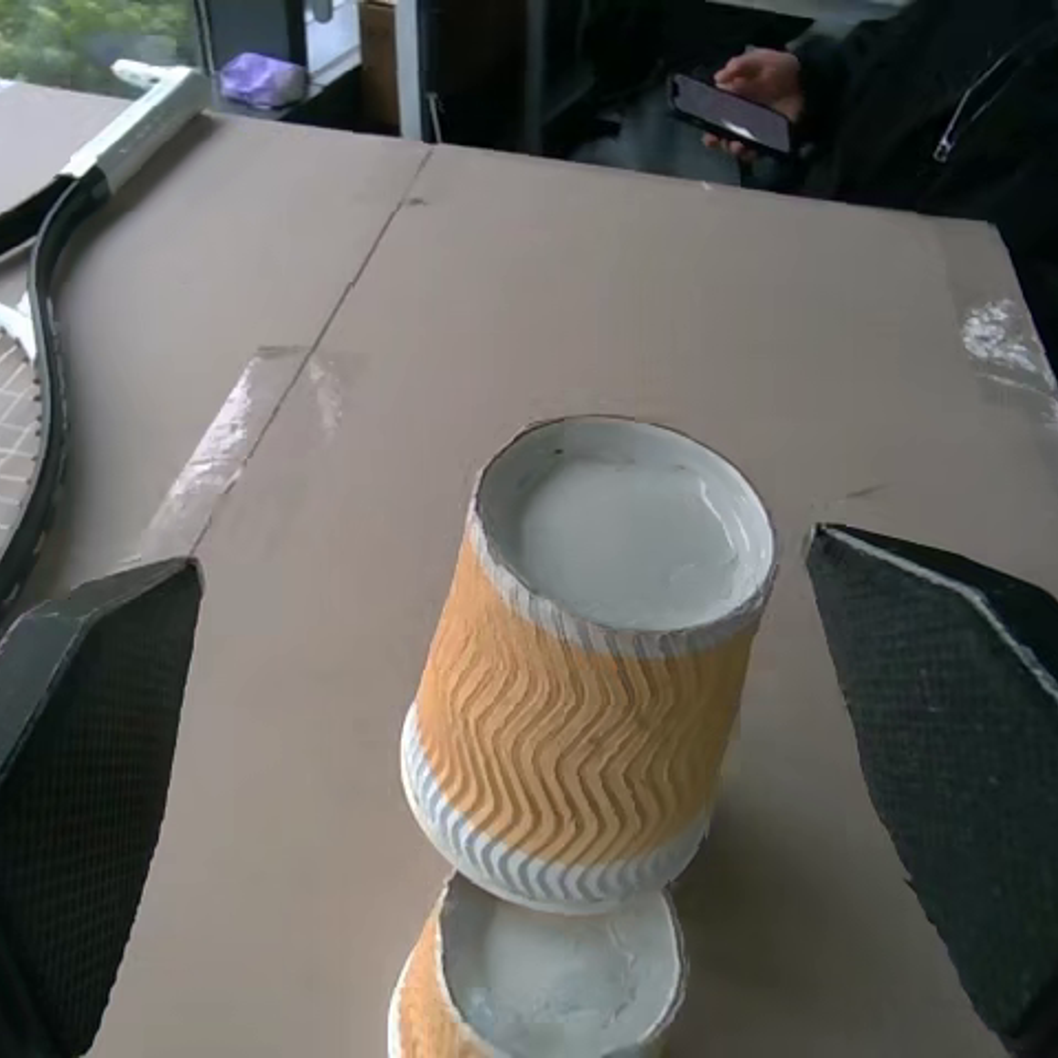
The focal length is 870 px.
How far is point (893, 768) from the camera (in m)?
0.085
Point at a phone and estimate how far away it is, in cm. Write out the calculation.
Pixel: (710, 109)
Opposite edges: (670, 92), (793, 142)
Apparent span = √((793 - 670)² + (142 - 92)²) = 133 px
Real span ≈ 15.2 cm
Depth = focal length · real span / apparent span = 870 · 15.2 / 133 = 99.4 cm
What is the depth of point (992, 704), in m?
0.071
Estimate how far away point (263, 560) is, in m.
0.358
